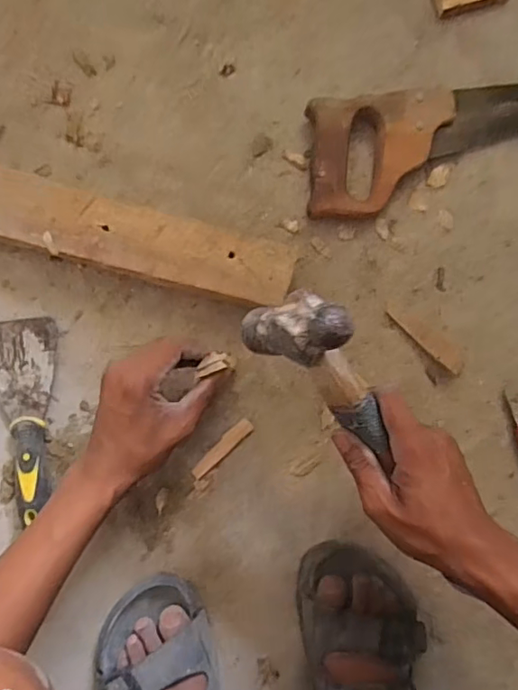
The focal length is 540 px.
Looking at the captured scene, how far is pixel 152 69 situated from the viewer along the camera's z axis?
546 mm

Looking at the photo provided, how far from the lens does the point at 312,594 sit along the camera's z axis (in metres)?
0.483

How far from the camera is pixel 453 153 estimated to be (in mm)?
556

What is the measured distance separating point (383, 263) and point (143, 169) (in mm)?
246

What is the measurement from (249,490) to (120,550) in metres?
0.134

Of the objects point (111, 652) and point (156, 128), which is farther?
point (156, 128)

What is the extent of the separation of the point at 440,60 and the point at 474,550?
0.464m

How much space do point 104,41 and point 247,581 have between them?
52.7 cm

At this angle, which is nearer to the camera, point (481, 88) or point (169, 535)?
point (169, 535)

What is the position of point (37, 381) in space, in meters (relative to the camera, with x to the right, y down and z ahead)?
(-0.204, 0.036, 0.502)

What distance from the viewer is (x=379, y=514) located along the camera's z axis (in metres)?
0.360

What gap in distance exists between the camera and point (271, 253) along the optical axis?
49.6cm

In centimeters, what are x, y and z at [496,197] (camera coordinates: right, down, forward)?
(23.8, -14.4, 56.0)

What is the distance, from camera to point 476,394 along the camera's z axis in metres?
0.542

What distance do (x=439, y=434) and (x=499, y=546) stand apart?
0.282 feet

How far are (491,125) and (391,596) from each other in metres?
0.468

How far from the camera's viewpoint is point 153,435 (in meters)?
0.419

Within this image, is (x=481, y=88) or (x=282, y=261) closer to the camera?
(x=282, y=261)

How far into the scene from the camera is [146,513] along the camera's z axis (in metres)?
0.500

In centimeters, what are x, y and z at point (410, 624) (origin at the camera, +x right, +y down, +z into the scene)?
(14.2, 26.3, 47.6)

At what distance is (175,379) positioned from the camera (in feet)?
1.709
